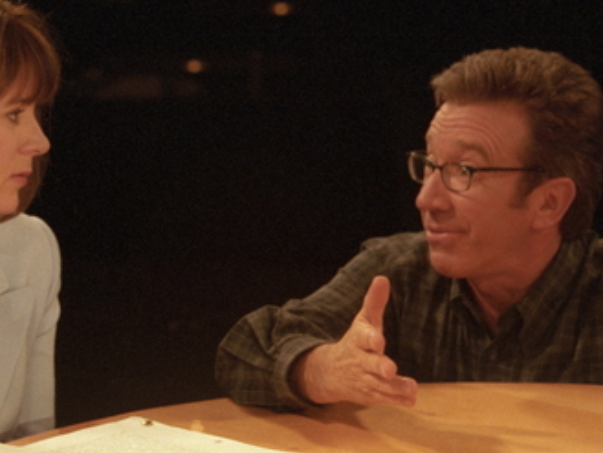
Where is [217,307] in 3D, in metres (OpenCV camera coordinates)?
(-0.12, 0.12, 1.67)

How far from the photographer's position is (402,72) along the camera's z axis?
166 centimetres

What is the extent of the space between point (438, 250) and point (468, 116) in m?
0.22

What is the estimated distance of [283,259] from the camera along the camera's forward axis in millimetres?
1692

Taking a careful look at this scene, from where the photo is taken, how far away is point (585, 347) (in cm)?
179

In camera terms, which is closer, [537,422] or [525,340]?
[537,422]

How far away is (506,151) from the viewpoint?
70.1 inches

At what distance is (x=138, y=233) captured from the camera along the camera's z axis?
1669 millimetres

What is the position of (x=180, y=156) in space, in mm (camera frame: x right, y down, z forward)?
(-174, -99, 1647)

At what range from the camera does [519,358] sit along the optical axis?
1817 millimetres

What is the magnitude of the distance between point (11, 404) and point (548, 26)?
93 centimetres

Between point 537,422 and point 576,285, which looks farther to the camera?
point 576,285

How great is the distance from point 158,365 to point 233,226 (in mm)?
240

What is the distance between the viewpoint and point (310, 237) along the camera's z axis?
5.55 ft

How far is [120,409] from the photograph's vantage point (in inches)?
65.1

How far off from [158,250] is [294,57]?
0.34m

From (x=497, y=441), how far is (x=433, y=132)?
50cm

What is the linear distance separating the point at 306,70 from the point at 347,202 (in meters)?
0.20

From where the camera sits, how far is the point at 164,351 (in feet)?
5.55

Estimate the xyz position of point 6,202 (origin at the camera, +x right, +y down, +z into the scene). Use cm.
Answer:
(-42, -3, 162)
